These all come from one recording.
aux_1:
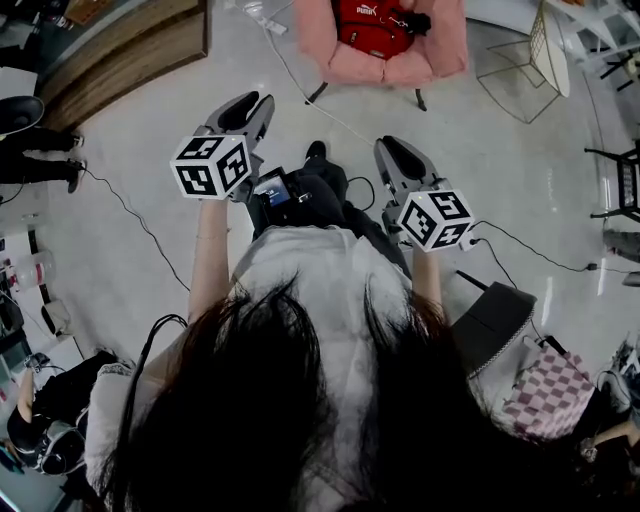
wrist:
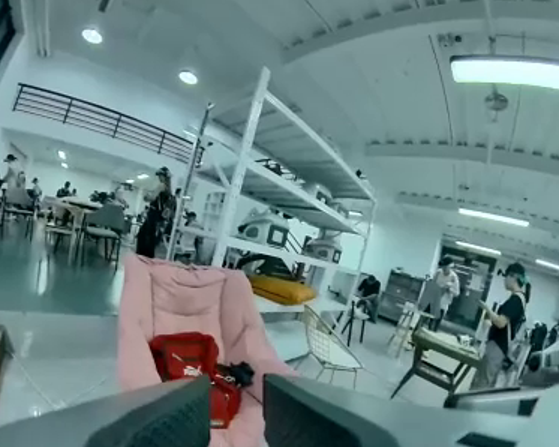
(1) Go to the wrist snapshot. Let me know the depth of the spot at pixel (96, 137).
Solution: 4.57 m.
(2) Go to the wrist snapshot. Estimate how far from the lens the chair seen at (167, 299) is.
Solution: 0.85 m.
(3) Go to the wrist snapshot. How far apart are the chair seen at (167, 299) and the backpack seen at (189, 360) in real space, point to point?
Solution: 0.30 m.
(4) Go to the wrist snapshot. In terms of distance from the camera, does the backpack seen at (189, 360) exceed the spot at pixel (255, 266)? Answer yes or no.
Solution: No.
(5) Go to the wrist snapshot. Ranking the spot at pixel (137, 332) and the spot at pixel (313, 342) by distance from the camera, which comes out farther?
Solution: The spot at pixel (313, 342).
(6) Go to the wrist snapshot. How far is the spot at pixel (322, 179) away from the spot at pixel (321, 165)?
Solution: 0.33 m.
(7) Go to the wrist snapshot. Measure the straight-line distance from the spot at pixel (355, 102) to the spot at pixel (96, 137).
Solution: 5.87 m.
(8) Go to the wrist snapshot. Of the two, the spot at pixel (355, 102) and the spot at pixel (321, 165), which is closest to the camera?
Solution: The spot at pixel (321, 165).
